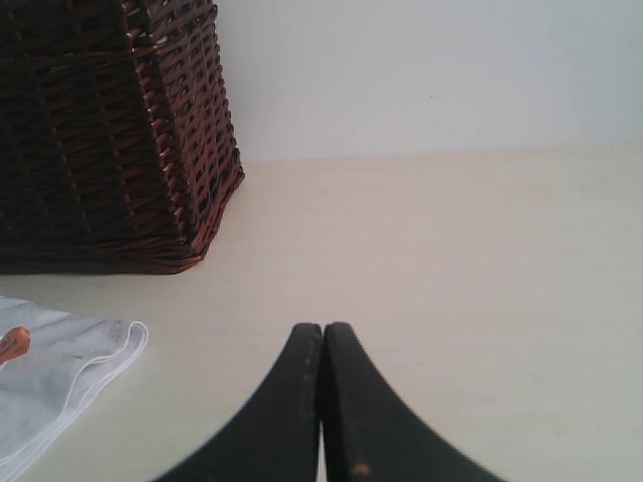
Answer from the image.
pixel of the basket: (x=100, y=141)
